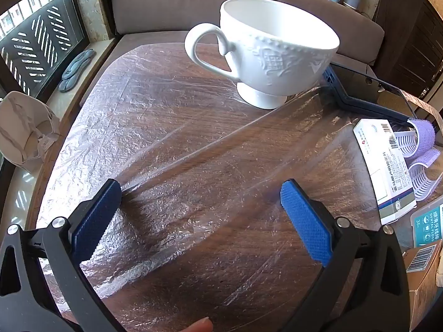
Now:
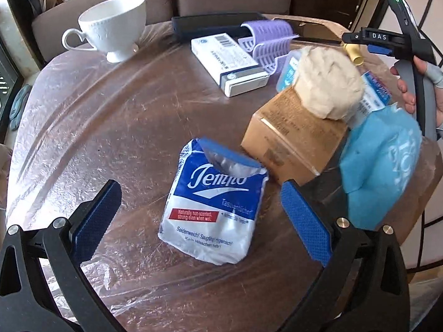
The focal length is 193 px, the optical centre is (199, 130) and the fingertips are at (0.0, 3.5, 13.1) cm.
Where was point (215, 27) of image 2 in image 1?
[378, 107]
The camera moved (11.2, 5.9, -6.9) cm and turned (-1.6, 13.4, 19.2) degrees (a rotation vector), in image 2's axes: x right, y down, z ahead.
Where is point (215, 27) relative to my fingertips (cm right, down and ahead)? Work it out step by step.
Same point in image 1: (378, 107)
Lens distortion: too large to triangulate
Depth by eye ≈ 24.1 cm
Right of the camera ≈ 2.3 cm
Down from the camera ≈ -14.4 cm
Offset = (right, down, depth) - fingertips = (2.3, -14.4, 24.1) - (0.0, 3.5, 13.1) = (2.3, -17.9, 11.0) cm
Between the fingers? no
